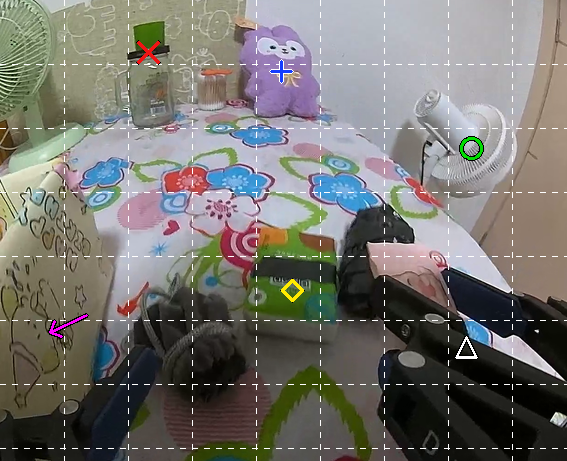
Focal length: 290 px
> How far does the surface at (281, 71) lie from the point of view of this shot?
About 45.3 cm.
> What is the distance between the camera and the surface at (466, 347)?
I'd estimate 6.1 cm.
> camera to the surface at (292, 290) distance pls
Around 15.9 cm.
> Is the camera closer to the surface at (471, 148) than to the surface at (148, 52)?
No.
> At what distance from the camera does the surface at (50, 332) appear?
About 8.8 cm from the camera.
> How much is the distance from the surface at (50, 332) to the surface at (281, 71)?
About 50.0 cm, straight-line.
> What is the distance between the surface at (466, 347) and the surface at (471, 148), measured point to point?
Roughly 70.8 cm.
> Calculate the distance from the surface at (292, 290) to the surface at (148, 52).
It's about 42.8 cm.
